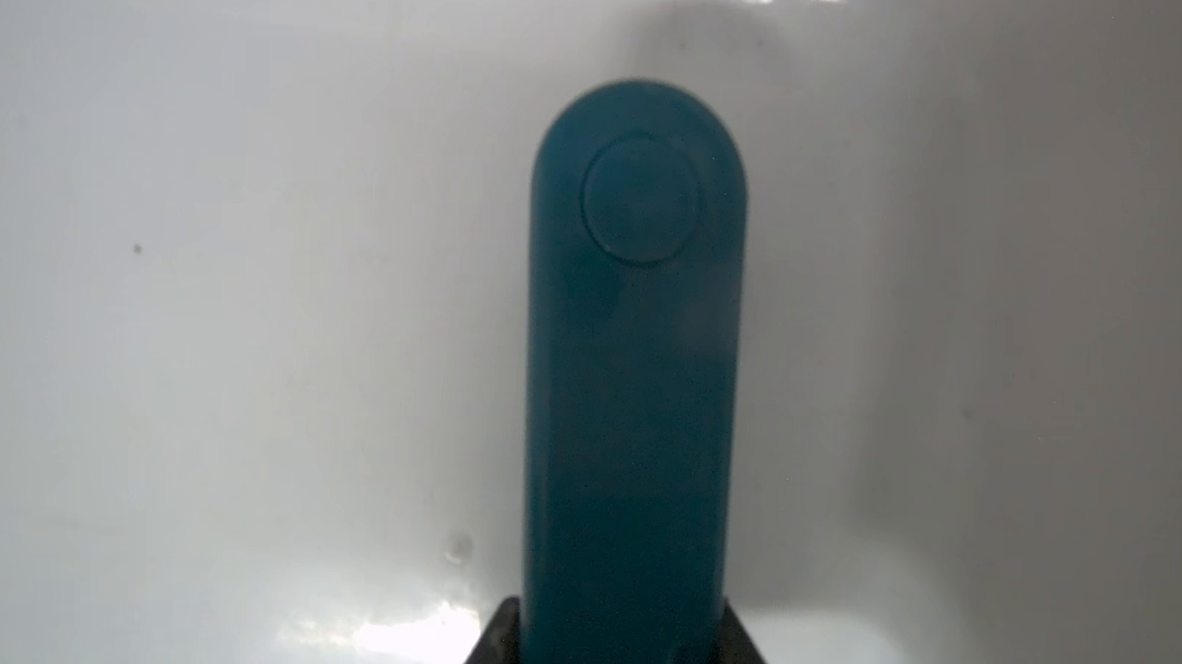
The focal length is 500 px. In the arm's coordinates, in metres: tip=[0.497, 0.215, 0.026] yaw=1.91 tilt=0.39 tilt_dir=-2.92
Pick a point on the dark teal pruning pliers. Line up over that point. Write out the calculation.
Dark teal pruning pliers: at (630, 358)
Where the gripper would land: (625, 623)
Error right in the image ≈ -0.001 m
Error up in the image ≈ 0.050 m
Image right, in the arm's axes = (cos(yaw), sin(yaw)) = (cos(1.91), sin(1.91)) = (-0.333, 0.943)
Image up, in the arm's axes = (-sin(yaw), cos(yaw)) = (-0.943, -0.333)
Move = error right × image right + error up × image up = -0.001 × (-0.333, 0.943) + 0.050 × (-0.943, -0.333) = (-0.047, -0.018) m
Target = tip + move = (0.497, 0.215) + (-0.047, -0.018) = (0.450, 0.197) m
Distance to move = √((-0.047)² + (-0.018)²) = 0.050 m
Lined up before moving (within 0.02 m)? 0.050 ≥ 0.02, so no
